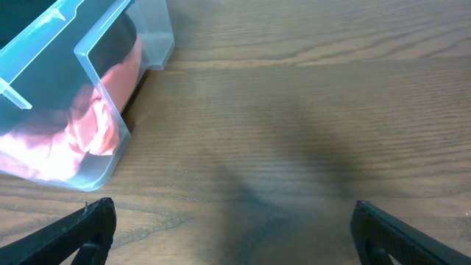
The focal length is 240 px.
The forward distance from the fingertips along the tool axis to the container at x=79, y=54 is 11.7 cm.
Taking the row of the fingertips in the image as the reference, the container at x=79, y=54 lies above it.
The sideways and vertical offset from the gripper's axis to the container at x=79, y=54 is 11.9 cm left and 4.9 cm up.
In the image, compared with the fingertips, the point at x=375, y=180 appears higher.
